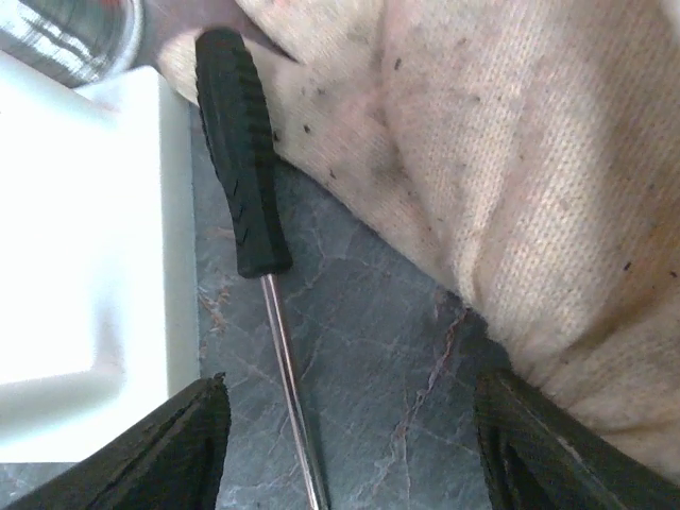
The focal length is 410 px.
(1) Give the pixel coordinates of the black-handled screwdriver.
Solution: <243, 170>
(2) What's the camera depth reading for the point at <141, 483> (centimeters)? Use a full sentence.
Solution: The distance from the camera to the point at <141, 483> is 6.2 cm.
(3) Say the depth of the point at <175, 453>. Measure in centimeters. Use a full sentence.
Solution: Along the camera's viewing axis, the point at <175, 453> is 7.3 cm out.
